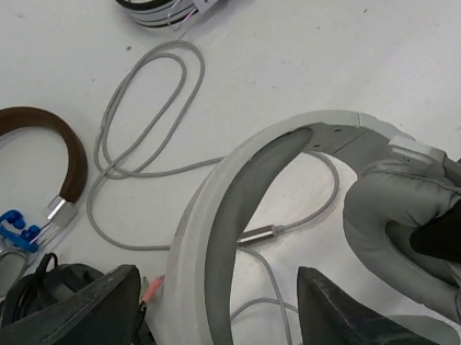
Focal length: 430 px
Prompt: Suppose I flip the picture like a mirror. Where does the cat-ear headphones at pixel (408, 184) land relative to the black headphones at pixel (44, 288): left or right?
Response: Left.

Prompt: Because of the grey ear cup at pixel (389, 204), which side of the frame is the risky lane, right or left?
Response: Right.

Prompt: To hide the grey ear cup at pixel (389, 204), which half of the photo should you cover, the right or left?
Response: Right.

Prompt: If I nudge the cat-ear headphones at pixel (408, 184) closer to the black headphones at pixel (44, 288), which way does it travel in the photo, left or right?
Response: Left.

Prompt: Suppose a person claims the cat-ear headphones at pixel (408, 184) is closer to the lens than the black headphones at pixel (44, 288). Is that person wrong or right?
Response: Right.

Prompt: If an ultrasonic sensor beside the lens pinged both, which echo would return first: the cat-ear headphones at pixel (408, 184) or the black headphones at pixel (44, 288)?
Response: The cat-ear headphones.

